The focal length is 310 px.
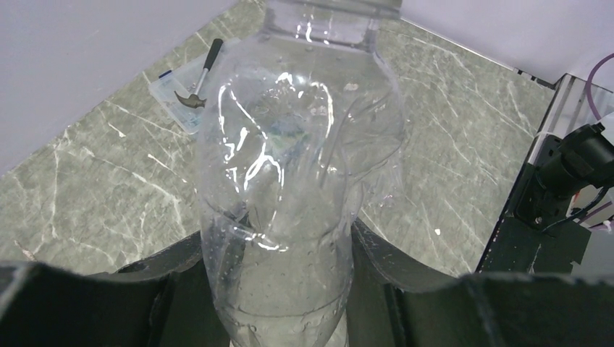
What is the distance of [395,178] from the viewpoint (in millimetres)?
530

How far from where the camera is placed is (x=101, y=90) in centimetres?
58.1

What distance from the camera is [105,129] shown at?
0.561 meters

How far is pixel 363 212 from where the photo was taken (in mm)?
505

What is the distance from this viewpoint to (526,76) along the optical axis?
0.673 m

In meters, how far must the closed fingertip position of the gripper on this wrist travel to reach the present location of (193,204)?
0.394

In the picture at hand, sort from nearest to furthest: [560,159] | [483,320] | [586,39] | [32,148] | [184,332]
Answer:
[483,320] < [184,332] < [560,159] < [32,148] < [586,39]

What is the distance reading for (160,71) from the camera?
24.84 inches

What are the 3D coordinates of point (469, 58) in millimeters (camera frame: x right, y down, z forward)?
(358, -257, 679)

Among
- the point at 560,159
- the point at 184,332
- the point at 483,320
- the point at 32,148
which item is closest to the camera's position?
the point at 483,320

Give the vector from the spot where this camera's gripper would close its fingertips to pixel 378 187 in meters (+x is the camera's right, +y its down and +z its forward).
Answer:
(0.126, 0.003, 0.370)

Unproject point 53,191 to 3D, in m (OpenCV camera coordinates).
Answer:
(-0.411, 0.027, 0.503)

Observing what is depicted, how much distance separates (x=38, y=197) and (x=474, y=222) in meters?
0.704

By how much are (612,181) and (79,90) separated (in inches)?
33.17

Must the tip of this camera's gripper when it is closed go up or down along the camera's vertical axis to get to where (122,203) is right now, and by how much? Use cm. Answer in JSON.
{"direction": "down", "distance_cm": 2.7}

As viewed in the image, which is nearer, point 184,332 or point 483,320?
point 483,320

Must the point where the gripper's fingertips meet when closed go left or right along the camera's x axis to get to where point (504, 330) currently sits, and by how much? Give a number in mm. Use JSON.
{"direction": "right", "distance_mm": 27}

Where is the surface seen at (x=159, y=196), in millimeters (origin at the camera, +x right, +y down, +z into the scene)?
(-238, 34, 505)

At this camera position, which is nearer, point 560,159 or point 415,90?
point 560,159

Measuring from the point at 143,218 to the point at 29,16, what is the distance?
0.328 metres

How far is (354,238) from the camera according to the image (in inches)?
4.23

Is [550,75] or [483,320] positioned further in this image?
[550,75]

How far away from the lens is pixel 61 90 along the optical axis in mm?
524

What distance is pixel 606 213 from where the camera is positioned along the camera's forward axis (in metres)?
0.510

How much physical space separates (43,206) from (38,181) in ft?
0.164

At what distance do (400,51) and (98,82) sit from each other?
1.990 ft

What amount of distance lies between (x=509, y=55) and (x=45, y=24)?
876mm
